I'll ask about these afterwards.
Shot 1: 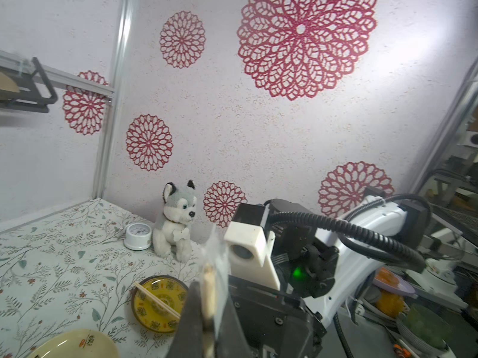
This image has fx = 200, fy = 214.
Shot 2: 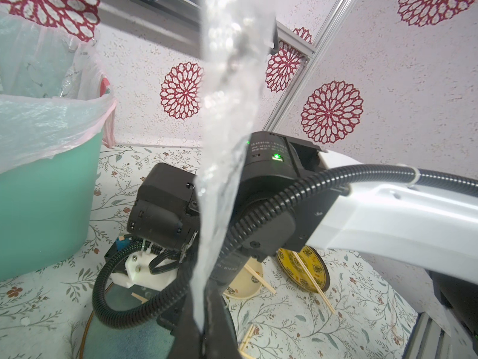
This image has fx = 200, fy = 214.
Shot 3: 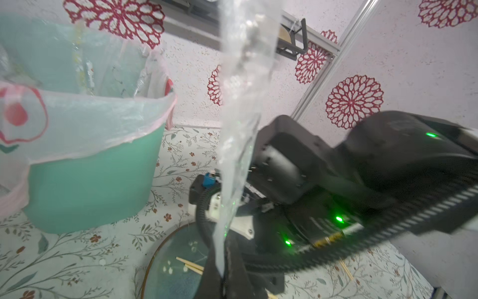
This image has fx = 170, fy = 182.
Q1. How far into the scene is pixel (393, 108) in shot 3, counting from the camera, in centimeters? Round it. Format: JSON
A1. {"answer_cm": 66}

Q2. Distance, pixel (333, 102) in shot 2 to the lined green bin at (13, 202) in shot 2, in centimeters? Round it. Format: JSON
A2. {"answer_cm": 92}

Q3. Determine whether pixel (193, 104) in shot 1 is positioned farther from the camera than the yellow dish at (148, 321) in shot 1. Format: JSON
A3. {"answer": true}

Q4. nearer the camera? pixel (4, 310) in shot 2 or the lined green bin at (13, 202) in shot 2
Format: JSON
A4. {"answer": "lined green bin at (13, 202) in shot 2"}

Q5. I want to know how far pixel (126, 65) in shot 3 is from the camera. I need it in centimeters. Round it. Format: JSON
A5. {"answer_cm": 29}

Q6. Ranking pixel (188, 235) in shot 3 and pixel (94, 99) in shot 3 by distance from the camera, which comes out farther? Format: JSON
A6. {"answer": "pixel (188, 235) in shot 3"}

